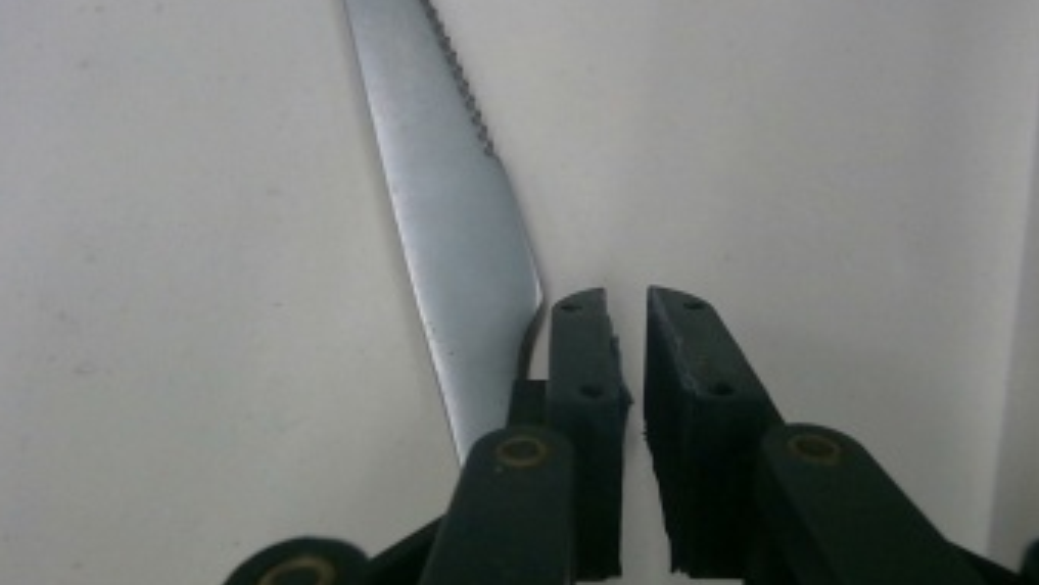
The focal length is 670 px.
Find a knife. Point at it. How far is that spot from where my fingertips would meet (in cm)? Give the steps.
Where the fingertips would meet: pixel (629, 341), depth ≈ 11.4 cm
Knife: pixel (467, 249), depth ≈ 11.7 cm
Ahead = object depth − fingertip depth = 11.7 − 11.4 = 0.3 cm
Right of the fingertips ≈ -2.8 cm
Down from the fingertips ≈ -1.6 cm
Straight-line distance = √(ahead² + right² + down²) = √(0.3² + (-2.8)² + (-1.6)²) = 3.2 cm
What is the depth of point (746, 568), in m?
0.076
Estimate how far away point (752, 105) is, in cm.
12.9
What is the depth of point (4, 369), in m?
0.107
